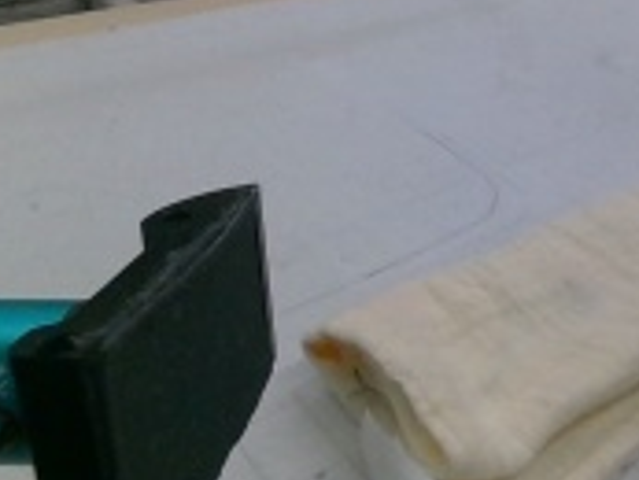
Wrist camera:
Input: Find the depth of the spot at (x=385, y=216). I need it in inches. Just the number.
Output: 11.9
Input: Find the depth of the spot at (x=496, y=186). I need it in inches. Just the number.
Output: 12.5
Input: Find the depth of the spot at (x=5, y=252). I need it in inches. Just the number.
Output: 11.4
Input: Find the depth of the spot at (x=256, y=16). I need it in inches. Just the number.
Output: 17.8
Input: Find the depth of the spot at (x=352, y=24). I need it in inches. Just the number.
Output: 17.6
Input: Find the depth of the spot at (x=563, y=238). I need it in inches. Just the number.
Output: 10.1
